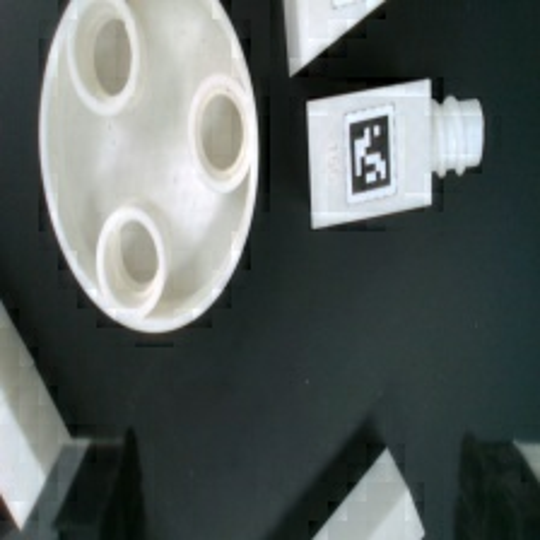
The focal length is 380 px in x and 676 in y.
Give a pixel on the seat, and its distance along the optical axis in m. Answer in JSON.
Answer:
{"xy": [145, 157], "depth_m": 0.200}

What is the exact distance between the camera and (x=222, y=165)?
20.9cm

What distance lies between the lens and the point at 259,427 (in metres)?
0.235

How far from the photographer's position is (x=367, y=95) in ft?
0.616

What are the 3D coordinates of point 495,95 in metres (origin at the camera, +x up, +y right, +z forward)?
(0.058, 0.134, 0.231)

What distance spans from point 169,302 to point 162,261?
0.019m

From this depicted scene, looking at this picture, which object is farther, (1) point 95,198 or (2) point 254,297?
(2) point 254,297

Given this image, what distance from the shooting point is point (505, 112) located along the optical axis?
9.17 inches

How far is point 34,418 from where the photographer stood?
200mm

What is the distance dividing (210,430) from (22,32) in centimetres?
15.8

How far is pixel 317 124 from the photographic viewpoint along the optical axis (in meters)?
0.186

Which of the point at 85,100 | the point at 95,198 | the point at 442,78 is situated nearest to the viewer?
the point at 85,100

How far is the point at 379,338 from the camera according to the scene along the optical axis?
239 millimetres

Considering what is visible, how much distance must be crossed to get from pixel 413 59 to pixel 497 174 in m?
0.069

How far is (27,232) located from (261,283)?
0.422ft

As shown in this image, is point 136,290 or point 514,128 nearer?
point 136,290

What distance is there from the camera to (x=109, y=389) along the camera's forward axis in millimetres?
222

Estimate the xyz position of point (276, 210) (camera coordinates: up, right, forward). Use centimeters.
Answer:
(1.8, 0.1, 22.2)
